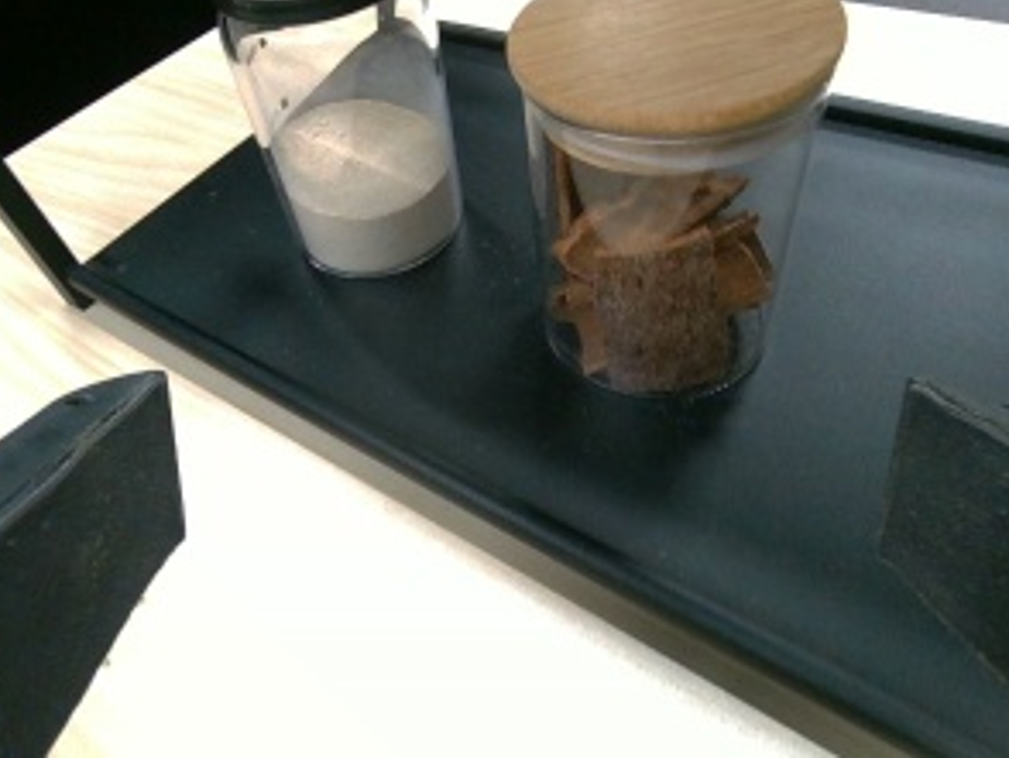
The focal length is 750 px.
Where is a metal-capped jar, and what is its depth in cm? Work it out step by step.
Pixel: (348, 104)
Edge pixels: (248, 112), (445, 83)
Apparent size = √((445 − 248)² + (112 − 83)²) = 199 px
Real size ≈ 5.6 cm
Depth = focal length × real size ÷ apparent size = 750 × 5.6 ÷ 199 = 21.1 cm
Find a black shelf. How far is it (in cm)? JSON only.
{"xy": [931, 279], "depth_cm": 21.1}
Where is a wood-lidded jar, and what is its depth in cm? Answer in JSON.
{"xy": [664, 176], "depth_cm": 14.5}
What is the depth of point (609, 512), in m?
0.180
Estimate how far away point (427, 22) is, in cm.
20.3
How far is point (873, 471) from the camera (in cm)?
17.7
